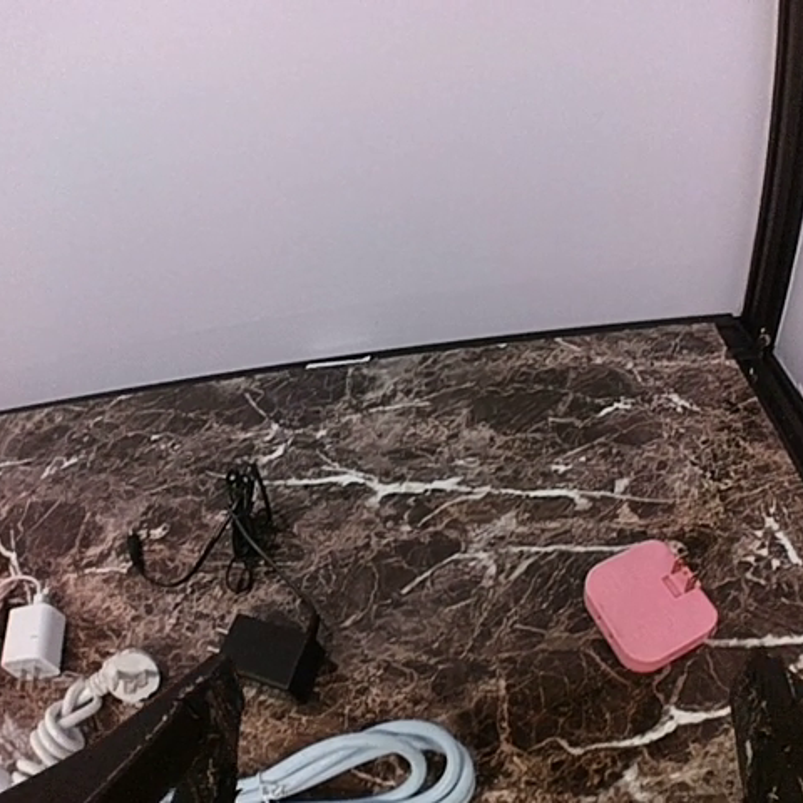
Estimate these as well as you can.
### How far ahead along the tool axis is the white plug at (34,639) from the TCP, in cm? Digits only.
11.1

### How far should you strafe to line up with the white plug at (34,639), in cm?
28.9 to the left

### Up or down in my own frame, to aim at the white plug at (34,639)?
down

